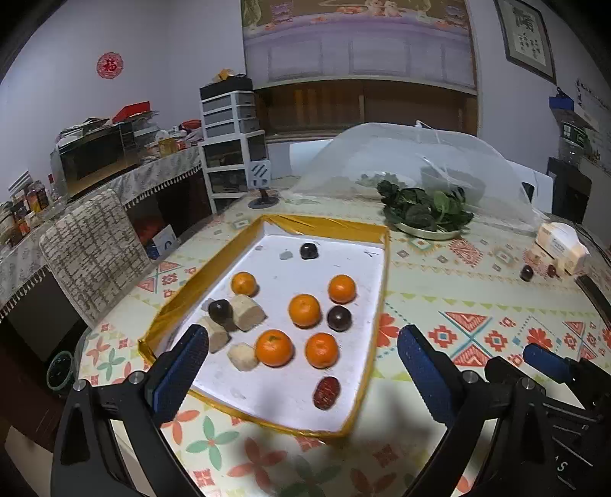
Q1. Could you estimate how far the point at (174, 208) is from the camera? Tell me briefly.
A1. The depth of the point at (174, 208) is 164.4 cm.

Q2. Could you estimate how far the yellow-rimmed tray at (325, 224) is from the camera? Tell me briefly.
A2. The depth of the yellow-rimmed tray at (325, 224) is 39.6 cm.

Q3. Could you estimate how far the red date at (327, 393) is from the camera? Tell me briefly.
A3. The depth of the red date at (327, 393) is 17.6 cm.

